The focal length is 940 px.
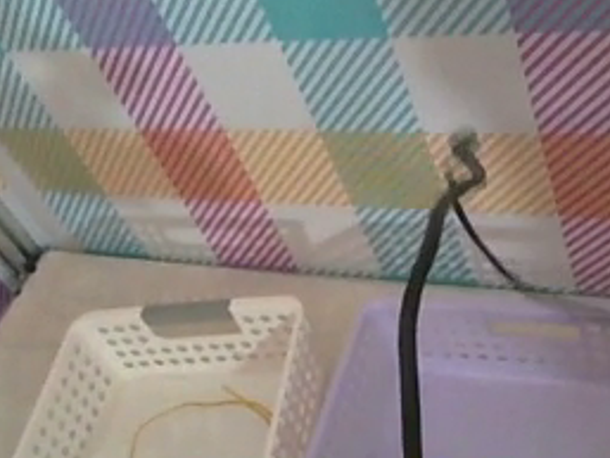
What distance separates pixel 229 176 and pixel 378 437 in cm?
25.6

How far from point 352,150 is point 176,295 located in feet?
0.878

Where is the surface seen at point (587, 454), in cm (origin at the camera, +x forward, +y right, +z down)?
(64.2, 19.7, 15.7)

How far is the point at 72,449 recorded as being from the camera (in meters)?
0.776

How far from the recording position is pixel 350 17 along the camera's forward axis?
0.618m

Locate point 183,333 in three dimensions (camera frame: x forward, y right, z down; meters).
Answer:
(0.782, -0.097, 0.084)

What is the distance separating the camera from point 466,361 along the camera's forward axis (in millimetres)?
713

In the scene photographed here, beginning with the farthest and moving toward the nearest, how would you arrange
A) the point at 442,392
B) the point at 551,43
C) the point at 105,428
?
1. the point at 105,428
2. the point at 442,392
3. the point at 551,43

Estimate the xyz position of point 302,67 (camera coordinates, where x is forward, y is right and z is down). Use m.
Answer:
(0.673, -0.001, -0.117)

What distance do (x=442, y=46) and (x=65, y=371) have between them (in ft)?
1.338

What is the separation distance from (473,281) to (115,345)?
0.307m

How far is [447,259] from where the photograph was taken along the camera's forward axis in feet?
2.579

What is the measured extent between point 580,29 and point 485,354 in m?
0.262

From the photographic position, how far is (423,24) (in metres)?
0.599

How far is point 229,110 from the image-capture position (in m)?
0.742

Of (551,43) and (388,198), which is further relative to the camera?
(388,198)

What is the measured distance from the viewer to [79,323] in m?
0.794

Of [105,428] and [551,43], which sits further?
[105,428]

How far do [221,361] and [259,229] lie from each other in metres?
0.129

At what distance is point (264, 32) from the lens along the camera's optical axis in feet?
2.161

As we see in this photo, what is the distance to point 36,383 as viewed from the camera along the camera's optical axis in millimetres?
889

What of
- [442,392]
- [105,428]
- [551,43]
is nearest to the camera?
[551,43]
